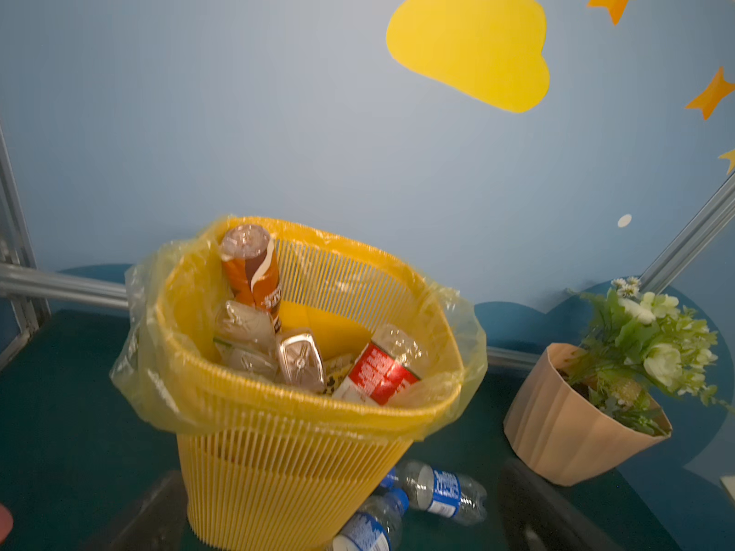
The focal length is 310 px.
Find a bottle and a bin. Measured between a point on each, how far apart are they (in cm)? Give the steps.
Bottle: pixel (448, 494), depth ≈ 43.3 cm
Bin: pixel (285, 454), depth ≈ 22.3 cm
Offset in the image plane ≈ 24.4 cm
Depth offset = 43.3 - 22.3 = 21.0 cm
Straight-line distance = √(offset in the image plane² + depth offset²) = √(24.4² + 21.0²) = 32.2 cm
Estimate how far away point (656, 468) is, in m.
0.613
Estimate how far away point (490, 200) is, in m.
0.513
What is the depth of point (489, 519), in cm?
48.6
